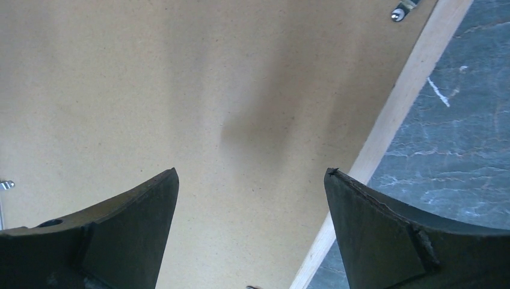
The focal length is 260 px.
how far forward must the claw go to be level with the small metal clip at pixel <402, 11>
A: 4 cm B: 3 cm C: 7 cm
C

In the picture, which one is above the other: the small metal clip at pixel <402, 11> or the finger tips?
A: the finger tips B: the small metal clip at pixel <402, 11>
B

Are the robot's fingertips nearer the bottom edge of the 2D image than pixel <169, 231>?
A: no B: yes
A

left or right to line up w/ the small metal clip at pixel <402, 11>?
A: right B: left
A

